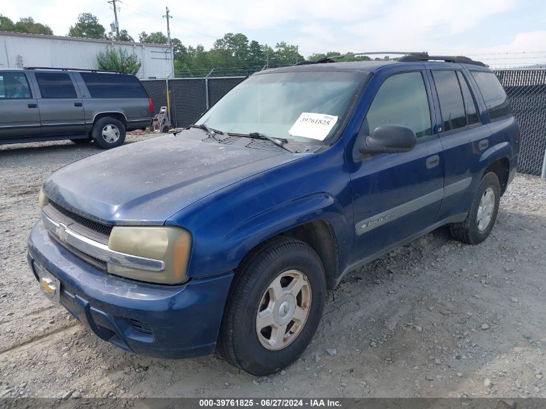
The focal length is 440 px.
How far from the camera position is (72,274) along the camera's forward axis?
95.7 inches

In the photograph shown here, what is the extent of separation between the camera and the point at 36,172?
8285 mm

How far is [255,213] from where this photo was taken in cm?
236

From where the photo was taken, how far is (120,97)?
11.3m

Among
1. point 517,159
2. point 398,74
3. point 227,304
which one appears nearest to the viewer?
point 227,304

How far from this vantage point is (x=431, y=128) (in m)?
3.63

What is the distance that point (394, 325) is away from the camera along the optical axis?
10.7 feet

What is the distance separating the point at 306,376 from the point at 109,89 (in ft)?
33.9

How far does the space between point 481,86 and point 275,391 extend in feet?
11.7

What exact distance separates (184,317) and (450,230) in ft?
11.1

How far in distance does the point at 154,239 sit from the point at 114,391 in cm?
107

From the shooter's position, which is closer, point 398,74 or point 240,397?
point 240,397

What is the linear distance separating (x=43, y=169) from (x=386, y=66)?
7.47 metres

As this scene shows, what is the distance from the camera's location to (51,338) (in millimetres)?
3048

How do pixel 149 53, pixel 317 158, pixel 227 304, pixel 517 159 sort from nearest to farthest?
pixel 227 304 < pixel 317 158 < pixel 517 159 < pixel 149 53

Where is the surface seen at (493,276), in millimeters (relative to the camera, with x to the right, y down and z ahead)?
(2016, 655, 4022)

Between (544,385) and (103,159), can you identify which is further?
(103,159)

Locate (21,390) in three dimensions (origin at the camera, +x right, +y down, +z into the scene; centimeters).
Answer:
(-146, 108, 257)

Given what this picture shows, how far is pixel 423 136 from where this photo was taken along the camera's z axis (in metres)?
3.54

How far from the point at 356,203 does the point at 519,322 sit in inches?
62.8

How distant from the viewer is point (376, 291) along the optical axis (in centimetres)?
376

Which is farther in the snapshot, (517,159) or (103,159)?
(517,159)

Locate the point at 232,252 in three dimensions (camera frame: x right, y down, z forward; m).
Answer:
(-0.20, 0.25, 2.23)
